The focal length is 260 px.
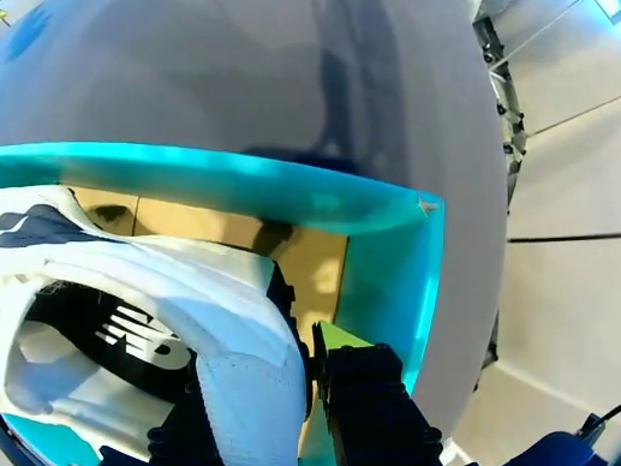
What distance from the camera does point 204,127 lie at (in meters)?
0.23

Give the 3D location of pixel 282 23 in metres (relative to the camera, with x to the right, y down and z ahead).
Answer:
(-0.032, -0.274, 0.248)

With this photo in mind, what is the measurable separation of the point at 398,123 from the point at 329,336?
0.25 metres

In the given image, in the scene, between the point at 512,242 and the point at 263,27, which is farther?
the point at 512,242

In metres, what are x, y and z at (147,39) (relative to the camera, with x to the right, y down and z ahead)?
(-0.224, -0.271, 0.220)

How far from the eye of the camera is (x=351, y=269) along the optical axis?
21.6cm

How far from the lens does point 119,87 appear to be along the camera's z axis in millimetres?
214

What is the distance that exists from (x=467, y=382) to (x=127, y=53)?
66.4cm

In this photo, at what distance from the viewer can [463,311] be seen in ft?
0.86

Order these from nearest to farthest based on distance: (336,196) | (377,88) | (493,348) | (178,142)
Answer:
1. (336,196)
2. (178,142)
3. (377,88)
4. (493,348)

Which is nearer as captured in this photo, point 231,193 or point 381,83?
point 231,193

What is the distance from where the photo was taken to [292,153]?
0.789 feet

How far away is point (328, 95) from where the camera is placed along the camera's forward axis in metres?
0.25

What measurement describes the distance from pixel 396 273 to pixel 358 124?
0.600 feet

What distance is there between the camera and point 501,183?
28.0cm

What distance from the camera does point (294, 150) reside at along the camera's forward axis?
241 millimetres

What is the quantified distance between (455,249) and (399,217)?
0.18 metres
